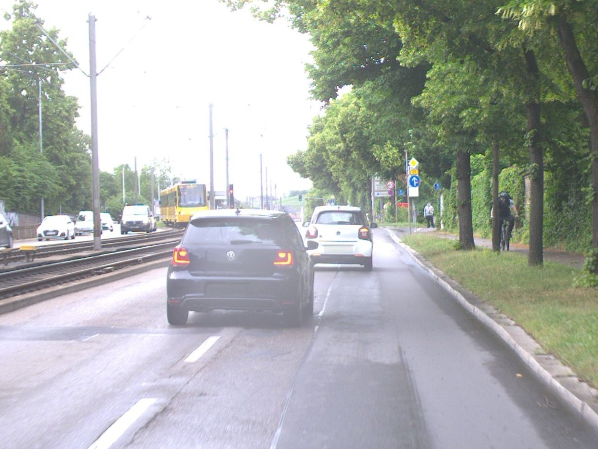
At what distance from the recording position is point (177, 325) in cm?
1934

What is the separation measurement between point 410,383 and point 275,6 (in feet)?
56.9

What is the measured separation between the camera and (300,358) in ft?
51.7

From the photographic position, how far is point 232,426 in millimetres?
11073

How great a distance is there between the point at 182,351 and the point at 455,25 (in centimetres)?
1620

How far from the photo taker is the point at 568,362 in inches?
572

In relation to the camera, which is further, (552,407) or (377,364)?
(377,364)

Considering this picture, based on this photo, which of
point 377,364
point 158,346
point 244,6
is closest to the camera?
point 377,364

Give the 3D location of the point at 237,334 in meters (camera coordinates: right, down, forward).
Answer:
(-0.68, 1.20, 18.23)

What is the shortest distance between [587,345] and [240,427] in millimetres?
5047

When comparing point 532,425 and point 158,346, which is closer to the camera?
point 532,425

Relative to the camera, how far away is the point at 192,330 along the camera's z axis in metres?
19.0

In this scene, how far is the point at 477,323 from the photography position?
20.1 m

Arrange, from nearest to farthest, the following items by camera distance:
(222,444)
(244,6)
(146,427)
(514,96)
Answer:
1. (222,444)
2. (146,427)
3. (244,6)
4. (514,96)

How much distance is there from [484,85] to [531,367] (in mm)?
23016

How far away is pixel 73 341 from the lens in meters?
17.7

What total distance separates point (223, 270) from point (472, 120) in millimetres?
24884

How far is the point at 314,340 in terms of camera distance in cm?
1789

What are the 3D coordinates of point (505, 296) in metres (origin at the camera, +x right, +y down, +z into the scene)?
(2.96, 1.03, 23.64)

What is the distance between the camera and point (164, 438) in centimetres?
1056

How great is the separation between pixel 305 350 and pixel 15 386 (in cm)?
394

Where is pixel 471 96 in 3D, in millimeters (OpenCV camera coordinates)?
(3919, -2888, 37383)

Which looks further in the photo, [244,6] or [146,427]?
[244,6]
